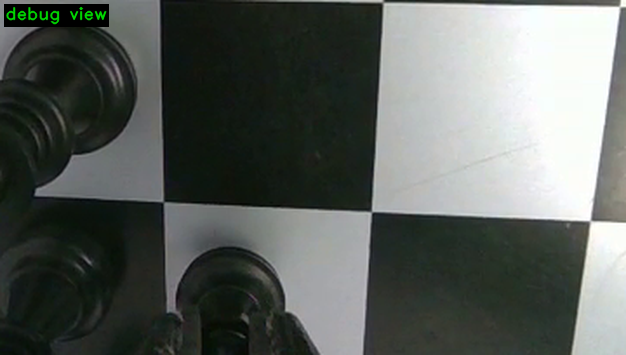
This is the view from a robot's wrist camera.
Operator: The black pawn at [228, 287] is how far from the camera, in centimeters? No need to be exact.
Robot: 11
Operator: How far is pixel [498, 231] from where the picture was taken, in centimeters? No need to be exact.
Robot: 12
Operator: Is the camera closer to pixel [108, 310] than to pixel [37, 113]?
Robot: No.
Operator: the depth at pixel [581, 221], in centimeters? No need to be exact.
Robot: 12
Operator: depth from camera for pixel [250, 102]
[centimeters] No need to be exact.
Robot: 11
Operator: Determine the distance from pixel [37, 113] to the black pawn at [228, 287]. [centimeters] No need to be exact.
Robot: 4
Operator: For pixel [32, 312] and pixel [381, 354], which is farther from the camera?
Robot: pixel [381, 354]
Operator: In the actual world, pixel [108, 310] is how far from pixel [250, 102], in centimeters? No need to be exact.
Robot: 4
